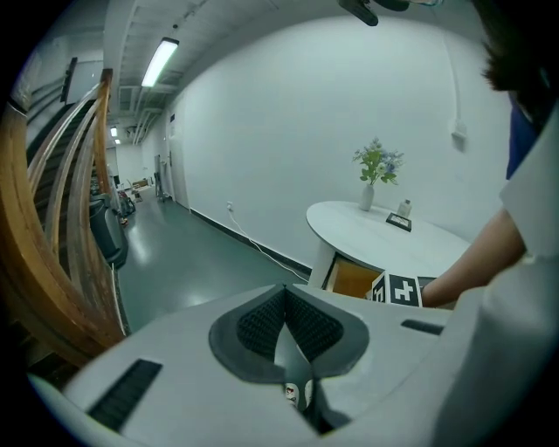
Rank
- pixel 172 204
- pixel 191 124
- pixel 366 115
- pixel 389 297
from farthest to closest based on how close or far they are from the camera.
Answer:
pixel 172 204
pixel 191 124
pixel 366 115
pixel 389 297

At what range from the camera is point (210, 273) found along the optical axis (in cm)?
105.9

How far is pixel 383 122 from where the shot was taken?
1.681ft

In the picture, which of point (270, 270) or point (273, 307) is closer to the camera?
point (273, 307)

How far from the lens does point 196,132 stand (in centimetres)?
135.2

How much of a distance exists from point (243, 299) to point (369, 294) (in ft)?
0.820

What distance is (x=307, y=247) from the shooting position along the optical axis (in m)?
1.057

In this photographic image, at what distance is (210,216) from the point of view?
1.736m

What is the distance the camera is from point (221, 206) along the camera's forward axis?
151.2cm

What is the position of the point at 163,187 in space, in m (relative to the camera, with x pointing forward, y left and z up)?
(2.620, 2.968, 0.865)

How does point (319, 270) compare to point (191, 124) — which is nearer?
point (319, 270)

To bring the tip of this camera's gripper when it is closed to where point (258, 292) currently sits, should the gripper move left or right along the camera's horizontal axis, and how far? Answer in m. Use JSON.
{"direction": "left", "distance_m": 0.026}

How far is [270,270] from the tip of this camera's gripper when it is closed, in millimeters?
1152

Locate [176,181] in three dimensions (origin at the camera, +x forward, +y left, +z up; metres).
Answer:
(2.162, 2.082, 0.805)

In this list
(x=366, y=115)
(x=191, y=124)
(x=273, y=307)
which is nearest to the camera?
(x=273, y=307)

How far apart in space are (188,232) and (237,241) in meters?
0.738

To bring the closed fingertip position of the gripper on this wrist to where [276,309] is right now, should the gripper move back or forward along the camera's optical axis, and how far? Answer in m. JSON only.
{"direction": "back", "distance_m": 0.021}

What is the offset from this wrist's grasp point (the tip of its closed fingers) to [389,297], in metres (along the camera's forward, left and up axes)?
(0.031, -0.145, -0.054)

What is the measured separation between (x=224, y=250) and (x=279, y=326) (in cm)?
143.7

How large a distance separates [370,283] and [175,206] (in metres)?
3.206

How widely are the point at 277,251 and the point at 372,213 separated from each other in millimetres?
903

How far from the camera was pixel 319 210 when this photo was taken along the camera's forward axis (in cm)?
51.5

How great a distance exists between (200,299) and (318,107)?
5.110ft

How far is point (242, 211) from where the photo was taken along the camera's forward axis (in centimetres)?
133.3

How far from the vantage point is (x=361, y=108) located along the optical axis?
0.541 meters

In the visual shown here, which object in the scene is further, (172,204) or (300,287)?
(172,204)

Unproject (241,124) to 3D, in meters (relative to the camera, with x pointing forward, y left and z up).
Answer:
(0.981, 0.352, 0.857)
